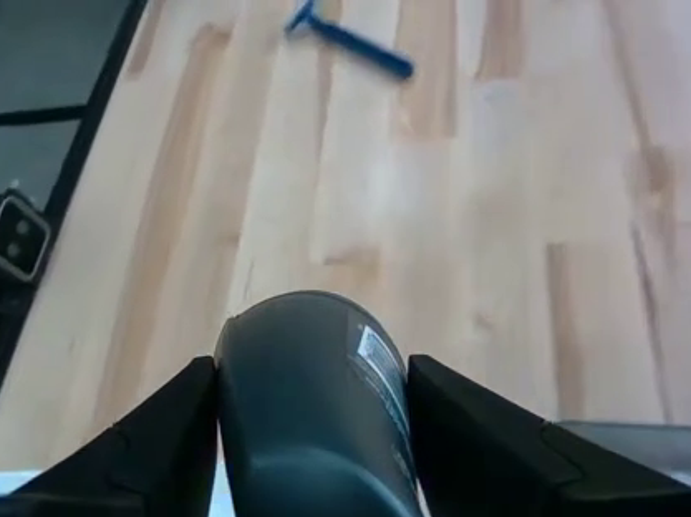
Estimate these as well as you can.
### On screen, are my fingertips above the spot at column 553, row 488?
Yes.

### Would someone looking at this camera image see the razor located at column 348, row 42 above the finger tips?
Yes.

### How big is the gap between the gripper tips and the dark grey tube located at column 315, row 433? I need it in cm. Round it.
4cm away.

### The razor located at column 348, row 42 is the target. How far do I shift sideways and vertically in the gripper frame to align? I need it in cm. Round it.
Shift 5cm right and 9cm up.

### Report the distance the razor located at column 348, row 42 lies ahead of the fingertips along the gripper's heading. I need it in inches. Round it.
14in more.

